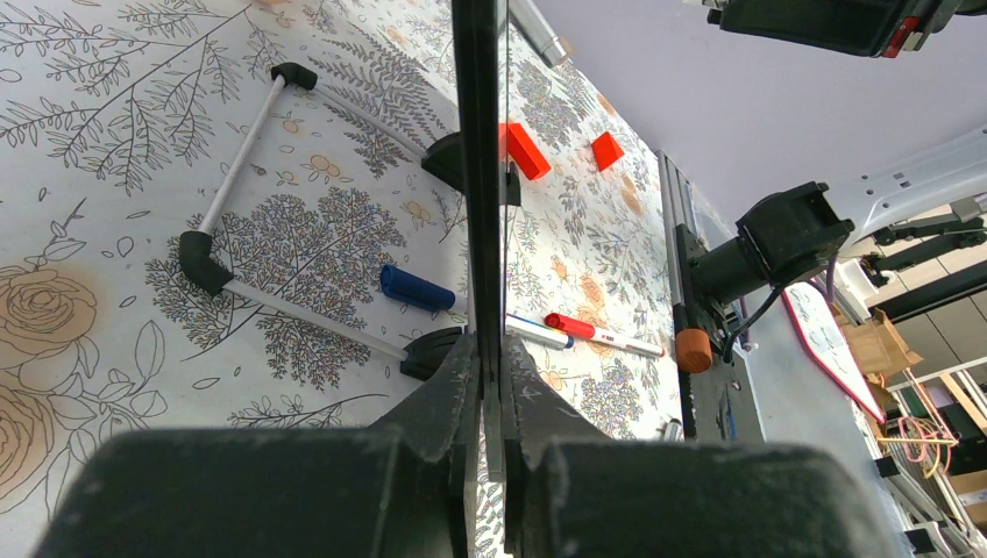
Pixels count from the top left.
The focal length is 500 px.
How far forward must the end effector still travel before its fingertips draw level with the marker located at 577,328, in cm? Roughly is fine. Around 12cm
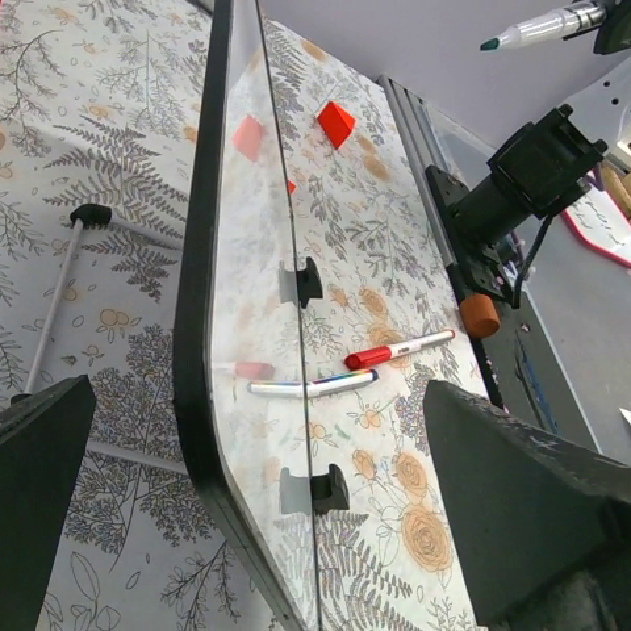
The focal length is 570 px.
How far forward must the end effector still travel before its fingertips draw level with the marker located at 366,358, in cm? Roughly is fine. Around 15cm
